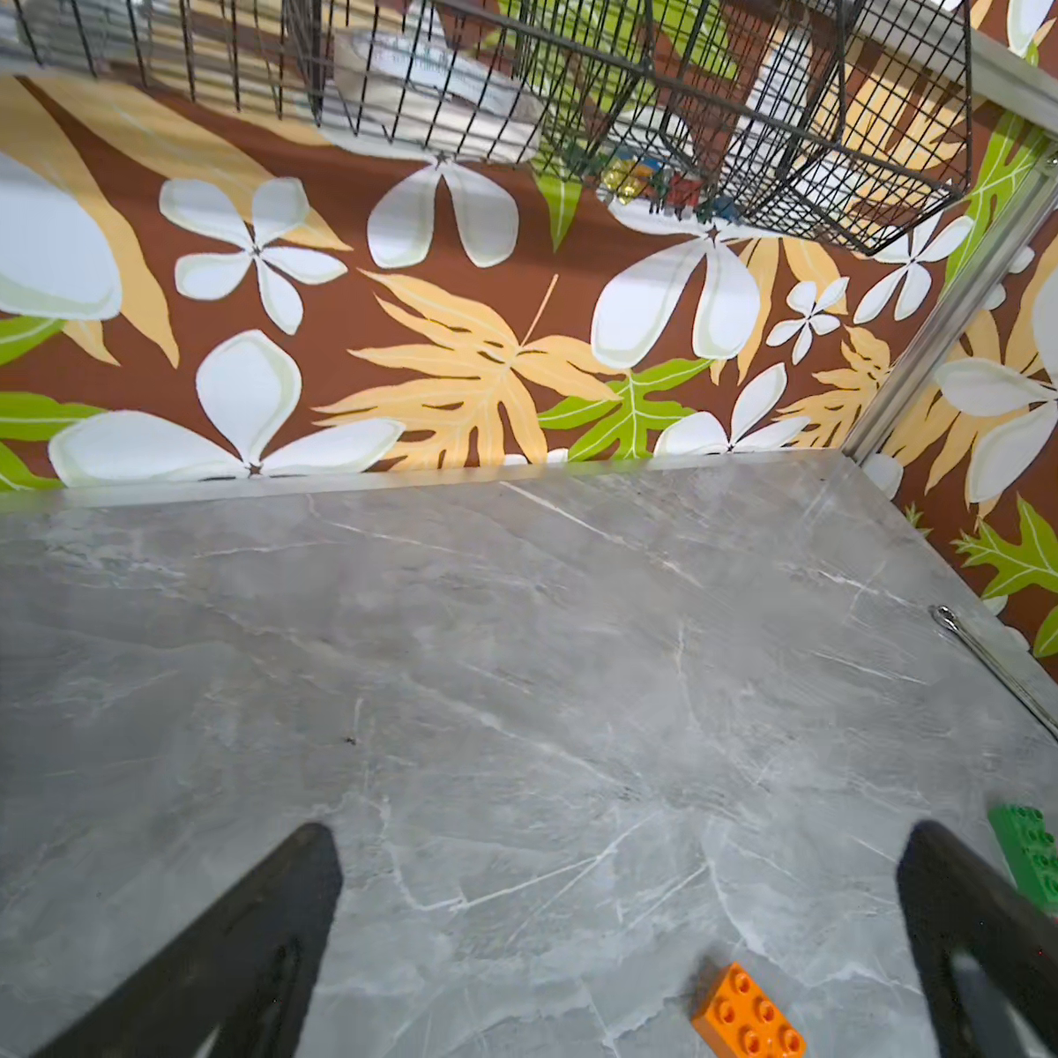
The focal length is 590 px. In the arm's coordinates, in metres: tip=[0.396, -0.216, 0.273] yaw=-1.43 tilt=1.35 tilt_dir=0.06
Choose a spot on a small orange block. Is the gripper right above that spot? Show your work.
Small orange block: pixel (741, 1023)
Where the gripper would land: below the picture
Error right in the picture ≈ 0.147 m
Error up in the picture ≈ 0.036 m
Picture right, in the arm's axes = (cos(yaw), sin(yaw)) = (cos(-1.43), sin(-1.43)) = (0.140, -0.990)
Picture up, in the arm's axes = (-sin(yaw), cos(yaw)) = (0.990, 0.140)
Move = error right * picture right + error up * picture up = 0.147 * (0.140, -0.990) + 0.036 * (0.990, 0.140) = (0.056, -0.140) m
New position = tip + move = (0.396, -0.216) + (0.056, -0.140) = (0.452, -0.356) m
Distance to move = sqrt(0.056^2 + (-0.140)^2) = 0.151 m
Lined up (within 0.02 m)? 0.151 >= 0.02, so no
